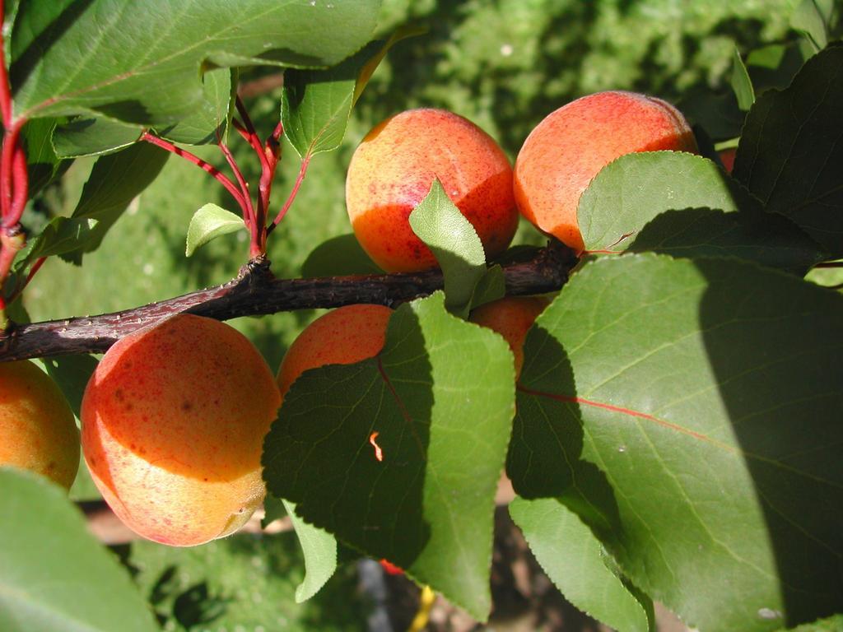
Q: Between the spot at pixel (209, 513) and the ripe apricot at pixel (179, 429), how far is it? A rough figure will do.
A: About 1 inch
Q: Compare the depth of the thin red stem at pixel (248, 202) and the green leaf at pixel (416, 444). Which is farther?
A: The thin red stem
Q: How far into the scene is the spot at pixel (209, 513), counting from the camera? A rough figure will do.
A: About 9 inches
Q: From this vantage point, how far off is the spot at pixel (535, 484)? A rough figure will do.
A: About 8 inches
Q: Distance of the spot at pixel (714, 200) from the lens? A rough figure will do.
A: About 8 inches
